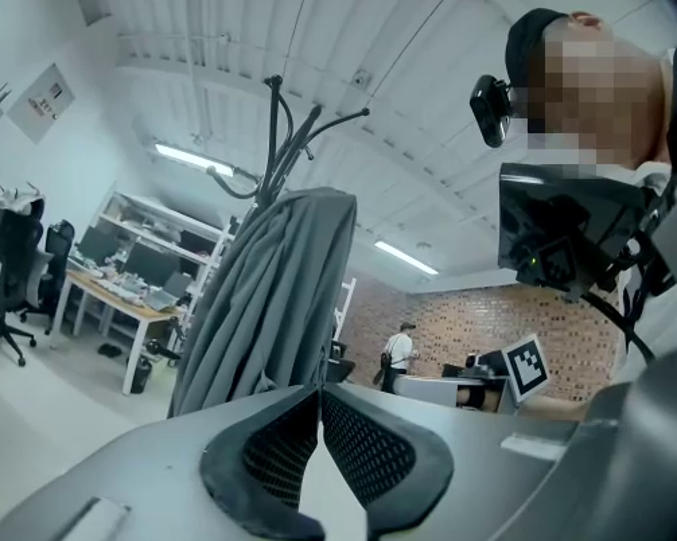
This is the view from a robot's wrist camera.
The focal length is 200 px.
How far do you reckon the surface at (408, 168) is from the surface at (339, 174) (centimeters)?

~85.6cm

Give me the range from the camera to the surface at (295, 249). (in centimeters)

Its depth is about 32.3cm.

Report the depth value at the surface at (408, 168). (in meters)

1.823m or so.

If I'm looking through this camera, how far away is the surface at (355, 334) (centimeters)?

I'd estimate 570.8cm.

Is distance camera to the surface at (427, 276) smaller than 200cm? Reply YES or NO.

NO.

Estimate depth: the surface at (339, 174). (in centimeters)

I'd estimate 234.5cm.

